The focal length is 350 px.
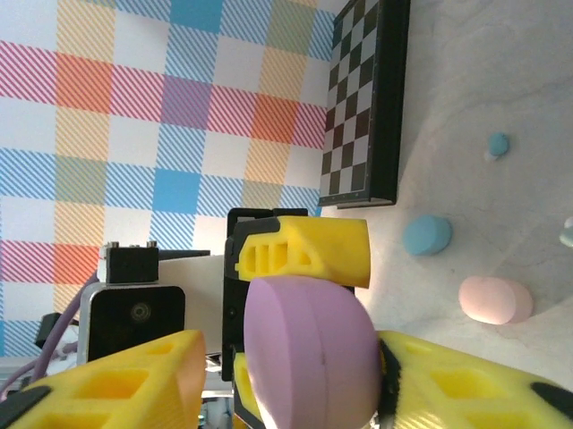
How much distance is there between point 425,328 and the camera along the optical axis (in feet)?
1.34

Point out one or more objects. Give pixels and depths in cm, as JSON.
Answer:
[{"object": "pink earbud", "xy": [495, 299], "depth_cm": 29.4}, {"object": "checkerboard", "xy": [363, 98], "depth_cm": 52.3}, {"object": "smaller teal earbud", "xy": [497, 143], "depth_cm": 32.7}, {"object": "light-blue earbud", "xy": [426, 235], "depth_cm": 38.8}]

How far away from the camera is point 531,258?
0.29m

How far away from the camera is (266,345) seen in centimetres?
8.9

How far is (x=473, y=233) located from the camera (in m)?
0.36

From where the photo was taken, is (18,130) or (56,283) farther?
(56,283)

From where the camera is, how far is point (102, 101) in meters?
0.63

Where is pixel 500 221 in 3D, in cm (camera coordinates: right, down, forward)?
(20.5, 0.5, 32.7)

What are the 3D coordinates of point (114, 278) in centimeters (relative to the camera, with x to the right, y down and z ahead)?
(-7.5, 2.8, 15.7)

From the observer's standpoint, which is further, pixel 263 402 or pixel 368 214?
pixel 368 214

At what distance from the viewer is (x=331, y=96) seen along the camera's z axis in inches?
25.06

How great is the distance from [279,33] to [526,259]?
57.5 centimetres

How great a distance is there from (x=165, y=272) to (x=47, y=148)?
60.2 centimetres

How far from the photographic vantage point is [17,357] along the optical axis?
729 millimetres

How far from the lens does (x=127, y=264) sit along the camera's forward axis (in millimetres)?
161

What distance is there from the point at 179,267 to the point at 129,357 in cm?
10.8

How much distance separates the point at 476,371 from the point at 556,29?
353 mm

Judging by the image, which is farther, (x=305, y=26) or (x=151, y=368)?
(x=305, y=26)
